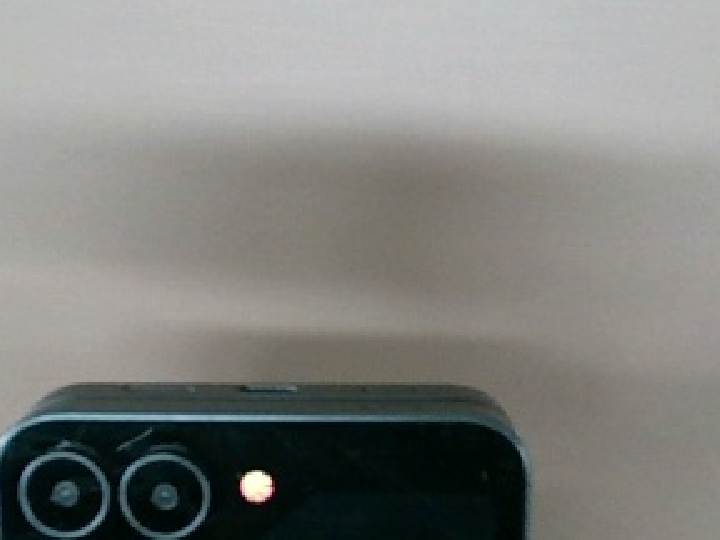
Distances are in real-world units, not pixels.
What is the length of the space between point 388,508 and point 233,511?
2.0cm

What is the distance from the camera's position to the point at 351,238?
21.2 centimetres

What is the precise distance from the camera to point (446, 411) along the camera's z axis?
0.12 meters

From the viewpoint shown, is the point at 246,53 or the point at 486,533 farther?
the point at 246,53

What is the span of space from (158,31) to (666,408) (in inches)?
5.45

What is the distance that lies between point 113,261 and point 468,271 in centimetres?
7.9

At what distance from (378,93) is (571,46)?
41mm

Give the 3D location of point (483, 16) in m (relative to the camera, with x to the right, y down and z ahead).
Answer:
(0.025, -0.052, 0.201)

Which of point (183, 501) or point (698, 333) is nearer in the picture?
point (183, 501)

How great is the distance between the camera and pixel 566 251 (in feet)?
0.69

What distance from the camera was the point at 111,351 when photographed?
0.22 m

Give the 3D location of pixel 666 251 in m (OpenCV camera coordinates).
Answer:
(0.066, -0.004, 0.211)

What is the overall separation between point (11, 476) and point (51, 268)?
9.9 cm

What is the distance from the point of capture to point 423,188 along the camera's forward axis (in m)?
0.21

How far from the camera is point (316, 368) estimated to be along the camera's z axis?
0.22 meters

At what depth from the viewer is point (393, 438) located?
0.12m

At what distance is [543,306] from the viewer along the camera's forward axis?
0.703 feet

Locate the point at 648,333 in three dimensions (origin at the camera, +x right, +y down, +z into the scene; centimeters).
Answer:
(6.4, 1.4, 21.5)

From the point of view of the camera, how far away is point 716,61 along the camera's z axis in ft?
0.66

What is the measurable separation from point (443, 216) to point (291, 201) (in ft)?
0.11

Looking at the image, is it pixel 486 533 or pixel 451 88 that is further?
pixel 451 88
